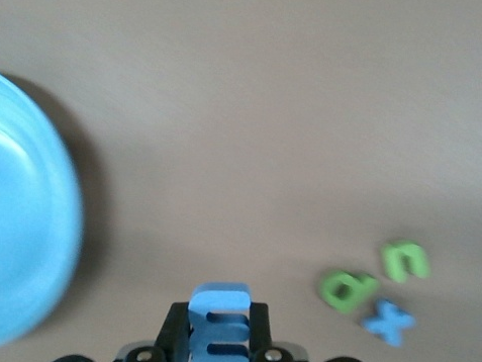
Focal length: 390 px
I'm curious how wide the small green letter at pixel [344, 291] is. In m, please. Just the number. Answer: 0.030
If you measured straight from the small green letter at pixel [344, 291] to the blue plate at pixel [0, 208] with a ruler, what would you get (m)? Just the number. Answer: 0.245
